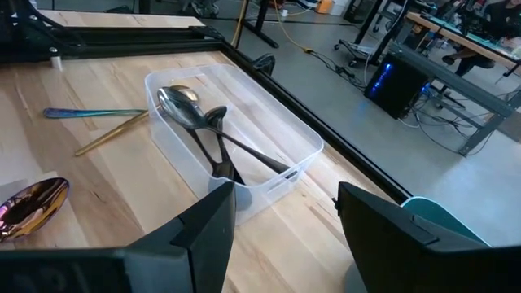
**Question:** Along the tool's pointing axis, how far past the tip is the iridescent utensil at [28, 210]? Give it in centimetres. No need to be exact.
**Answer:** 9

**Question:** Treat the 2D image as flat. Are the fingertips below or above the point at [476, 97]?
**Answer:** below

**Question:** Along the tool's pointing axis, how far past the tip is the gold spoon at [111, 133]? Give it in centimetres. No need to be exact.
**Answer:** 22

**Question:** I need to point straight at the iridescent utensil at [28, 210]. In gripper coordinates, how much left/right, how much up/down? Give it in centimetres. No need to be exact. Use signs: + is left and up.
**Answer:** [21, -7]

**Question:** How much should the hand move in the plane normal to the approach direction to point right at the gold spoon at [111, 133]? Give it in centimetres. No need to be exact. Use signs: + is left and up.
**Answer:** [20, -4]

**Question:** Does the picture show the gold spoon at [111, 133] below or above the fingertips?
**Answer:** above

